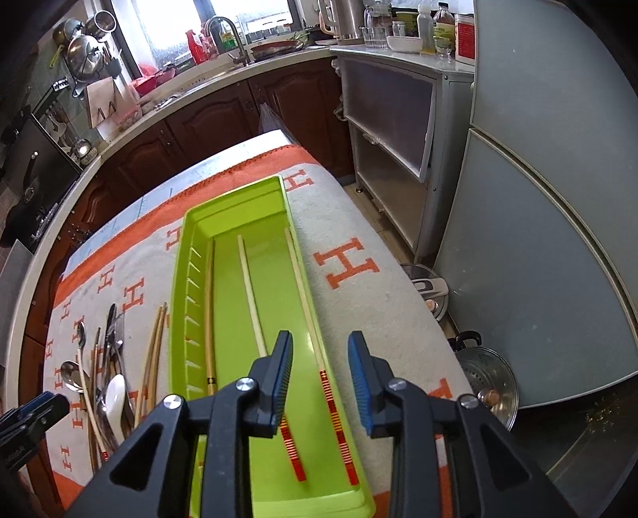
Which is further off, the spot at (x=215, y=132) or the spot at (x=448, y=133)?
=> the spot at (x=215, y=132)
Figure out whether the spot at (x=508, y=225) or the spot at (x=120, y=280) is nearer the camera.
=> the spot at (x=120, y=280)
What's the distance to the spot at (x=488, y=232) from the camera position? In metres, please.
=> 0.434 m
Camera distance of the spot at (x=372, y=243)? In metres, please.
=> 0.231 m
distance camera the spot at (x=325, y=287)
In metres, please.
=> 0.211 m
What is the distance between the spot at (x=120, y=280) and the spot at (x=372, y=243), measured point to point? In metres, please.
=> 0.358 m
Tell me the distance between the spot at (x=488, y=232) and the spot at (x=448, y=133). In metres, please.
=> 0.241 m
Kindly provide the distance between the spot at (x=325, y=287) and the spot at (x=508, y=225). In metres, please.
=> 0.404 m
